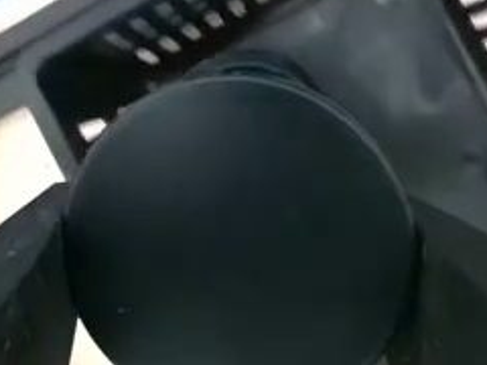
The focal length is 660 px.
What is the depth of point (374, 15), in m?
0.183
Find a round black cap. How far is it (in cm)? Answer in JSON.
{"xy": [238, 224], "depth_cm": 8.6}
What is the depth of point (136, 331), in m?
0.088
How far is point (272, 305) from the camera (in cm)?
8.5
